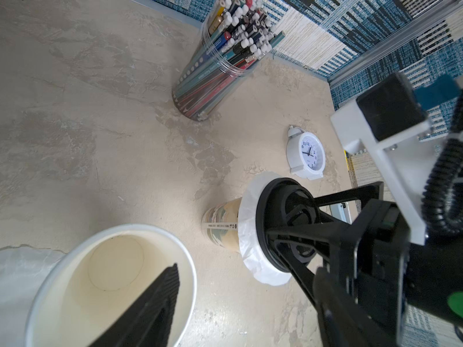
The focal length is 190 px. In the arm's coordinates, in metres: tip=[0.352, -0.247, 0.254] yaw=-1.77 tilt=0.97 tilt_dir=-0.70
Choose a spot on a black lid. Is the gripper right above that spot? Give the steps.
Black lid: at (276, 222)
Going straight down, the gripper lands at: (196, 265)
Gap right in the picture ≈ 0.072 m
Gap up in the picture ≈ 0.033 m
Picture right, in the arm's axes = (cos(yaw), sin(yaw)) = (cos(-1.77), sin(-1.77)) = (-0.198, -0.980)
Picture up, in the arm's axes = (-sin(yaw), cos(yaw)) = (0.980, -0.198)
Move = gap right · picture right + gap up · picture up = 0.072 · (-0.198, -0.980) + 0.033 · (0.980, -0.198) = (0.018, -0.077) m
Target = tip + move = (0.352, -0.247) + (0.018, -0.077) = (0.370, -0.324) m
Distance to move = √(0.018² + (-0.077)²) = 0.079 m
Lined up (within 0.02 m)? 0.079 ≥ 0.02, so no
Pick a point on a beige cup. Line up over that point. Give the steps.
Beige cup: at (222, 223)
Going straight down, the gripper lands at: (196, 265)
Gap right in the picture ≈ 0.069 m
Gap up in the picture ≈ 0.039 m
Picture right, in the arm's axes = (cos(yaw), sin(yaw)) = (cos(-1.77), sin(-1.77)) = (-0.198, -0.980)
Picture up, in the arm's axes = (-sin(yaw), cos(yaw)) = (0.980, -0.198)
Move = gap right · picture right + gap up · picture up = 0.069 · (-0.198, -0.980) + 0.039 · (0.980, -0.198) = (0.025, -0.075) m
Target = tip + move = (0.352, -0.247) + (0.025, -0.075) = (0.377, -0.322) m
Distance to move = √(0.025² + (-0.075)²) = 0.079 m
Lined up already (within 0.02 m)? 0.079 ≥ 0.02, so no
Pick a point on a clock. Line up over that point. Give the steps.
Clock: at (307, 154)
Going straight down, the gripper lands at: (196, 265)
Gap right in the picture ≈ 0.329 m
Gap up in the picture ≈ 0.214 m
Picture right, in the arm's axes = (cos(yaw), sin(yaw)) = (cos(-1.77), sin(-1.77)) = (-0.198, -0.980)
Picture up, in the arm's axes = (-sin(yaw), cos(yaw)) = (0.980, -0.198)
Move = gap right · picture right + gap up · picture up = 0.329 · (-0.198, -0.980) + 0.214 · (0.980, -0.198) = (0.145, -0.365) m
Target = tip + move = (0.352, -0.247) + (0.145, -0.365) = (0.497, -0.612) m
Distance to move = √(0.145² + (-0.365)²) = 0.393 m
Lined up already (within 0.02 m)? 0.393 ≥ 0.02, so no
